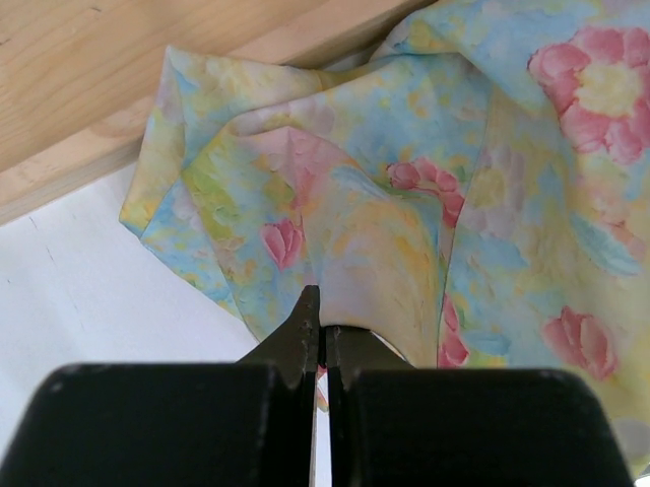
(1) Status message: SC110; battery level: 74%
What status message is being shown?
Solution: The status message is SC110.
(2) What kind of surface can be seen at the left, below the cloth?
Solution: A plain white surface
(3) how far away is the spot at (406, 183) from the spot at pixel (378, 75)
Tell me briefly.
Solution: About 66 millimetres.
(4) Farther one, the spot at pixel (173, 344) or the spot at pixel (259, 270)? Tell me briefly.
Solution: The more distant is the spot at pixel (173, 344).
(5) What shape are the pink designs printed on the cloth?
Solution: Flowers with rounded petals
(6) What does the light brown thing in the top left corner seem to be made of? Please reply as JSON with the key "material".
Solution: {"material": "wood"}
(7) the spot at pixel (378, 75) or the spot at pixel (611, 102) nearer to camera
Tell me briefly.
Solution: The spot at pixel (611, 102) is closer.
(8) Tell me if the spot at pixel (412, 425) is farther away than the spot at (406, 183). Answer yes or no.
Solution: no
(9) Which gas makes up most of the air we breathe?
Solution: Nitrogen
